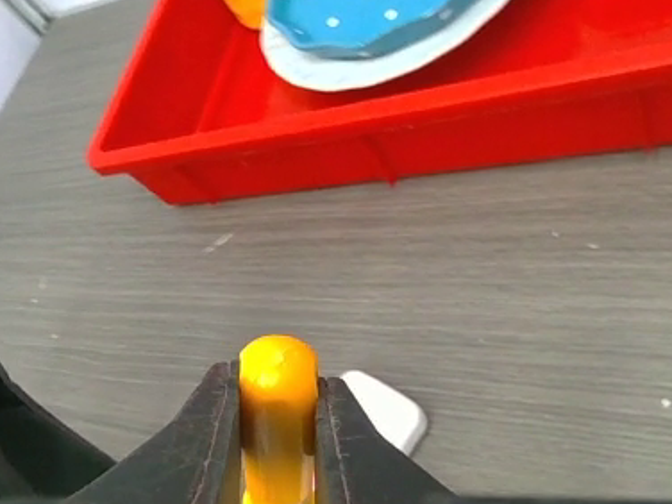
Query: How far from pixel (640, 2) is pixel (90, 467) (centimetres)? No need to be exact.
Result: About 40 cm apart.
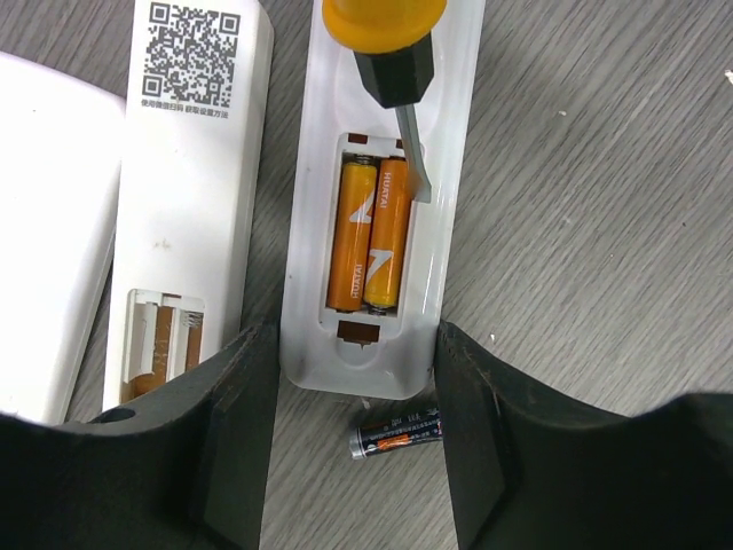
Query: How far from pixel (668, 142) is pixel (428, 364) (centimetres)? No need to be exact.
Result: About 11 cm apart.
